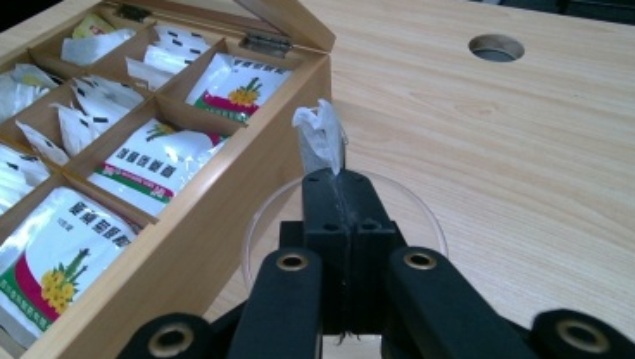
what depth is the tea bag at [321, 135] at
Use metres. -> 0.116 metres
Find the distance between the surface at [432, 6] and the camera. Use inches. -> 16.6 inches
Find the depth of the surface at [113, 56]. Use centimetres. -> 26.2 centimetres
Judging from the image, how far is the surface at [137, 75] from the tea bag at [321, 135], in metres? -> 0.199 metres
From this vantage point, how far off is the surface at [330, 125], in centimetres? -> 11.3 centimetres
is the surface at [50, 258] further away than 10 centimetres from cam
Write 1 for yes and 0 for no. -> 1
